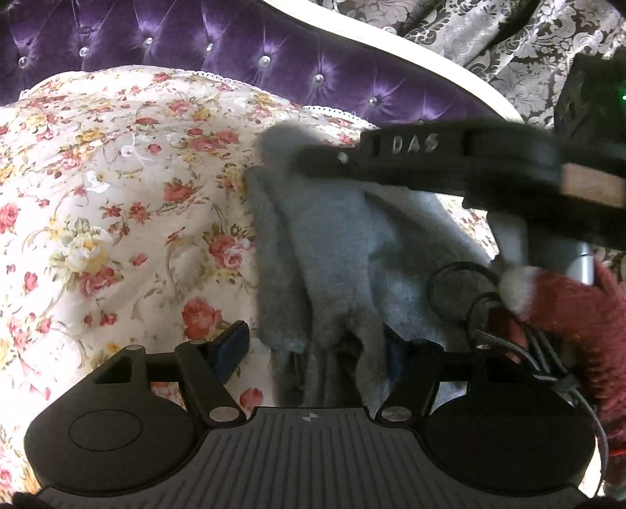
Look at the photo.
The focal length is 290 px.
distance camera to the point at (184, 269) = 150 mm
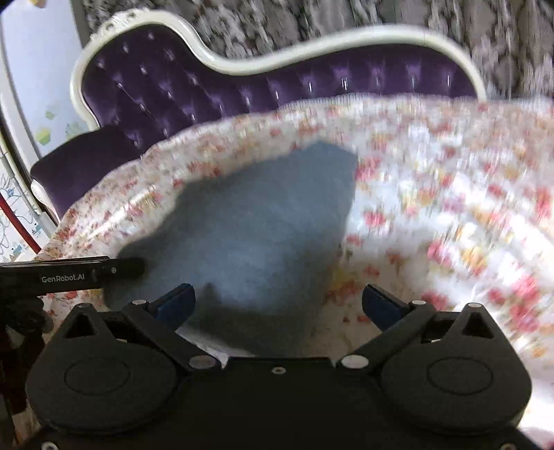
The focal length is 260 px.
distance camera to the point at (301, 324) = 155 mm
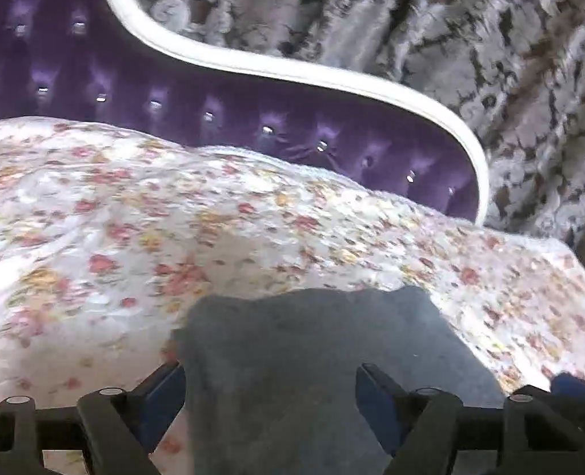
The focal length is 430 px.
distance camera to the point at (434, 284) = 484 mm
